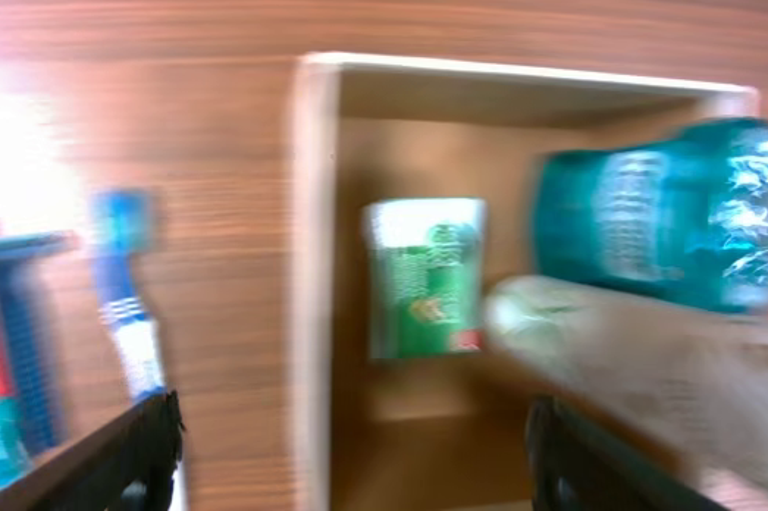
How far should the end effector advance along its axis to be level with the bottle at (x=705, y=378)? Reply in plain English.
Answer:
1.7 inches from the fingertips.
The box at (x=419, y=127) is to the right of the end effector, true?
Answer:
Yes
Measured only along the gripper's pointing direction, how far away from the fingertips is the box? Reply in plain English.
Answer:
Approximately 8.3 inches.
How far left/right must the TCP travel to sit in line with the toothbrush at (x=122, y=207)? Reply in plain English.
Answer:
It's 4.9 inches to the left.
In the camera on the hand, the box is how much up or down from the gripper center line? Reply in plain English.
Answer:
0.5 inches up.
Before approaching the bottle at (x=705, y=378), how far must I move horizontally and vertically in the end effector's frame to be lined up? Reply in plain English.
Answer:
Move 4.3 inches to the right and 1.1 inches down.
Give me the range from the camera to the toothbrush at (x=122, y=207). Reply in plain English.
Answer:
Approximately 9.9 inches.
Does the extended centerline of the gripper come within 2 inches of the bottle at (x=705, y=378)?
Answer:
No
